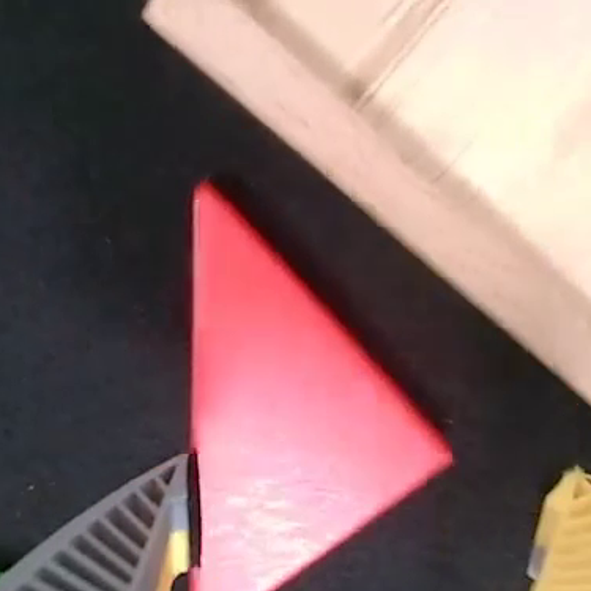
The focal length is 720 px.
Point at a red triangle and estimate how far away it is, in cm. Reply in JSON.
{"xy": [282, 427], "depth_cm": 13.5}
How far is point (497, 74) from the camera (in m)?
0.114
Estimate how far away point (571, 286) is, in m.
0.124
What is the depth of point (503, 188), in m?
0.120
